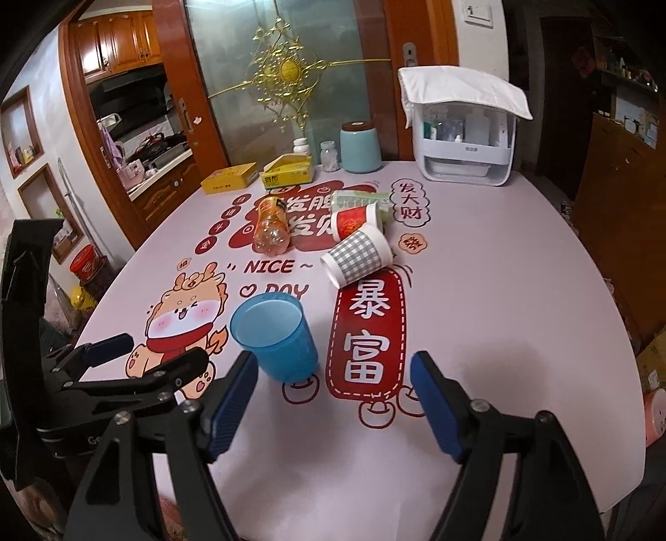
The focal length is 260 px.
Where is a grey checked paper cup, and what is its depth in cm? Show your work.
Position in the image: (364, 252)
Edges: (347, 237), (366, 275)
Size in pixels = √((366 - 347)² + (275 - 237)²) = 42 px
Physical size ≈ 5.8 cm
Depth = focal length × physical size / size in pixels = 260 × 5.8 / 42 = 35.9 cm
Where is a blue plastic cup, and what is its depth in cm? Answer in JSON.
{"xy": [269, 323], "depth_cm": 22.7}
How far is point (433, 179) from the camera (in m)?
0.564
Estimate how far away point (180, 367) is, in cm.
12.4
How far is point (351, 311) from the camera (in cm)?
34.1
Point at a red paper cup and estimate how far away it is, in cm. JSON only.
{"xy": [348, 220], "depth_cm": 39.7}
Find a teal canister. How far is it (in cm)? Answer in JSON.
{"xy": [359, 143], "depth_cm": 58.0}
